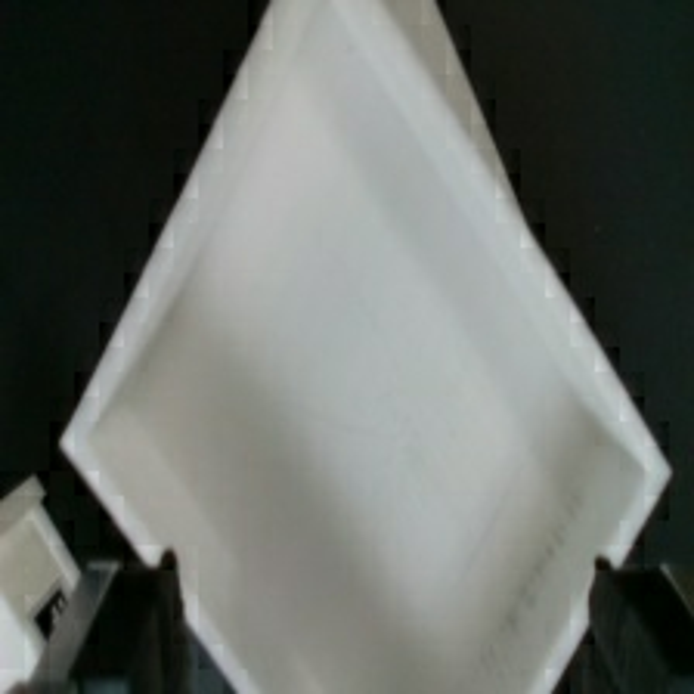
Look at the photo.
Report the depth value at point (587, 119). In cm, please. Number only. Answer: 23.5
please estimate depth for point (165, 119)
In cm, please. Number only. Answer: 22.6
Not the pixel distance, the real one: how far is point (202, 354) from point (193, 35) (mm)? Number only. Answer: 93
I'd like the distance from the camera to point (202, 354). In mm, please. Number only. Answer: 182
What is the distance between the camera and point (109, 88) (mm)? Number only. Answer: 225
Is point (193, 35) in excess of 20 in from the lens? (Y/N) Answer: N
